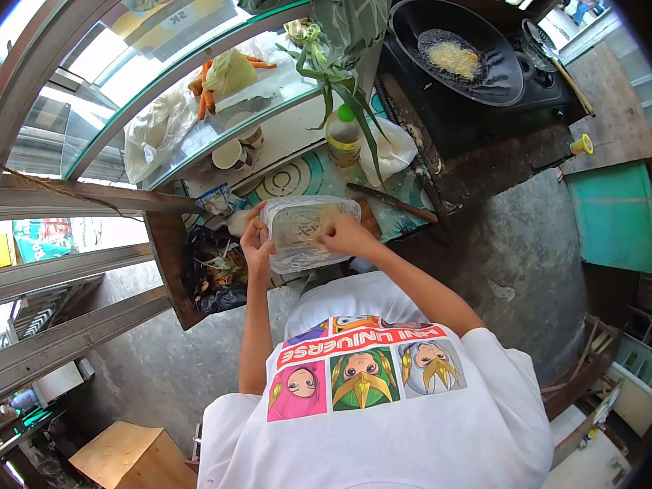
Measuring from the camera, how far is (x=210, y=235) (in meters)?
0.55

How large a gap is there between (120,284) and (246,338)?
5.866ft

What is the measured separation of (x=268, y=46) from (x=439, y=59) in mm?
406

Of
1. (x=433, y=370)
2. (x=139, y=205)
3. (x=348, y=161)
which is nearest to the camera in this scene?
(x=433, y=370)

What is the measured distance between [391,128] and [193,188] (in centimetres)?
51.8

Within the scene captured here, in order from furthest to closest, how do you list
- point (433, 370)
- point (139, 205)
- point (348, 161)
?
point (348, 161), point (139, 205), point (433, 370)

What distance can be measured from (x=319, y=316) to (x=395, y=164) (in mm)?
351

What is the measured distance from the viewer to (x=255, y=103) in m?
0.58

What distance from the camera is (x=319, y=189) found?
0.61m

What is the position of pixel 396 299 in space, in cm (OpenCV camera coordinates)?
(13.0, 9.9, 44.1)

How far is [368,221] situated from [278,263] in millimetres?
245

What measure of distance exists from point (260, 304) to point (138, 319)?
0.822 ft

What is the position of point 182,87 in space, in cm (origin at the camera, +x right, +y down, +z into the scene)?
(-30.2, -34.3, 39.6)

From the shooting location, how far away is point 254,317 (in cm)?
41.9

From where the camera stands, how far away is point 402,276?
1.196ft

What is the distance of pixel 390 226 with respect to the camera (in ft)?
2.00

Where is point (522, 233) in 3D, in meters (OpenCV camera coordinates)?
(1.342, -0.089, 1.319)

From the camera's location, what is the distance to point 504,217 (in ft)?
4.33

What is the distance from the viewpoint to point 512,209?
1.31 metres

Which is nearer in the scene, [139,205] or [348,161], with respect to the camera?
[139,205]

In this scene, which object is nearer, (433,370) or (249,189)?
(433,370)

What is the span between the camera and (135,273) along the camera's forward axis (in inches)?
57.23
